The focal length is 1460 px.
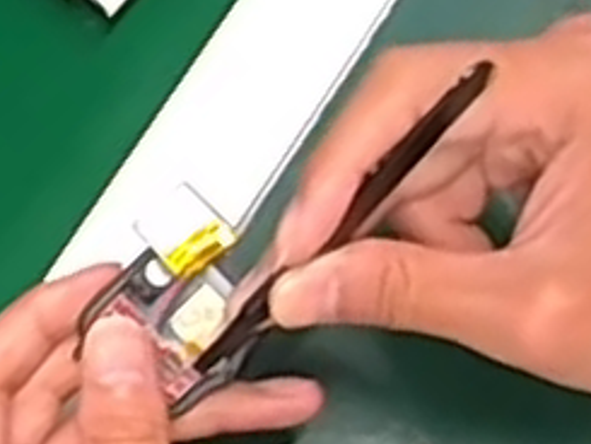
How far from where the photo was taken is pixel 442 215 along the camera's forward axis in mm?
366

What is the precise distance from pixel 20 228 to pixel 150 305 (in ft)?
0.277

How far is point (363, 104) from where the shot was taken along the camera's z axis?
0.334m

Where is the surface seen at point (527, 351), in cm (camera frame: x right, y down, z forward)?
(5.3, 3.0, 33.8)

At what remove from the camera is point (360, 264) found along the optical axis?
34.7 centimetres

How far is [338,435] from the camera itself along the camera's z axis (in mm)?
425

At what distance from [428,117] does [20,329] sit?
114mm

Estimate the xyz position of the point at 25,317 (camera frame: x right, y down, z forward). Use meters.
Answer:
(-0.068, 0.024, 0.362)

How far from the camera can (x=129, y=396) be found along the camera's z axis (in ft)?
1.162

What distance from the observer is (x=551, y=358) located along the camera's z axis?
337 millimetres

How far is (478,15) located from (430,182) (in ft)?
0.387

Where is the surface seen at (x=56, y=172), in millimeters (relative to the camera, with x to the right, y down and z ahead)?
(-74, -15, 448)

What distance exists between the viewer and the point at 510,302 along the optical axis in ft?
1.095

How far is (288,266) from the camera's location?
1.124 ft

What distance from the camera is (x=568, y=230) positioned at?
33.8cm
